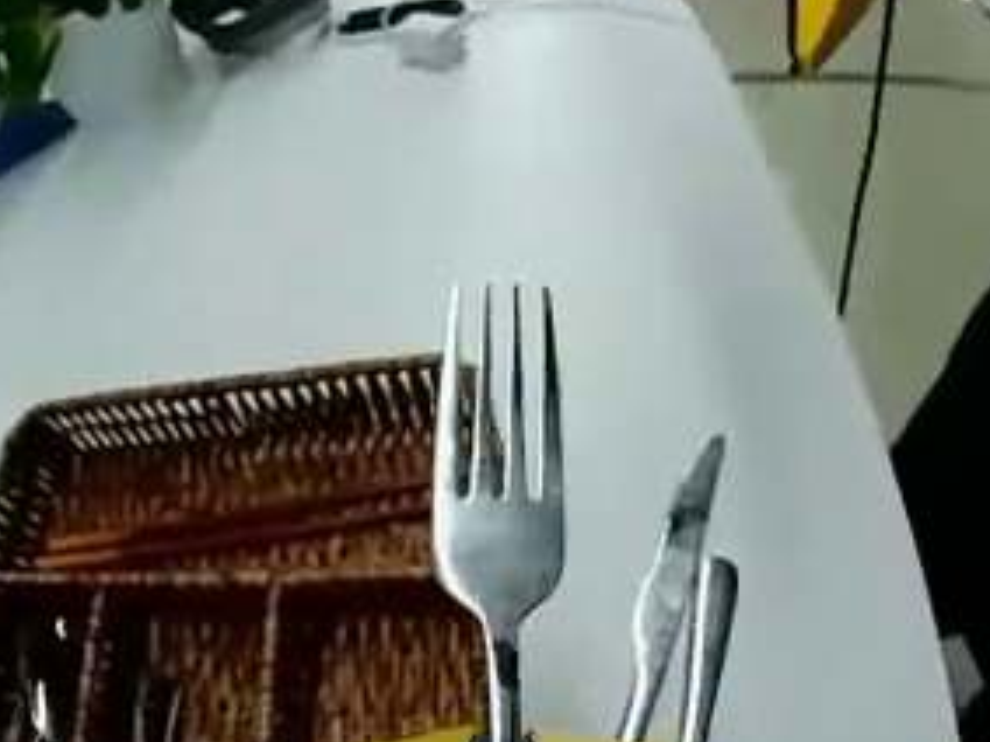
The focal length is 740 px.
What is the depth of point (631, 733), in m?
0.27
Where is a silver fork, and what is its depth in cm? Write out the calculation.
Pixel: (498, 530)
Endpoints: (435, 556), (561, 556)
Span in the image = 561 - 435 = 126 px
Physical span: about 2.3 cm
Depth = focal length * physical span / span in the image = 740 * 2.3 / 126 = 13.5 cm
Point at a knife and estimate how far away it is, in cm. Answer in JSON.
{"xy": [662, 607], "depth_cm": 29.4}
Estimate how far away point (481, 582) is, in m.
0.13
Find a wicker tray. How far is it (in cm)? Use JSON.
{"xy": [299, 642], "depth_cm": 28.4}
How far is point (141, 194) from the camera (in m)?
0.53
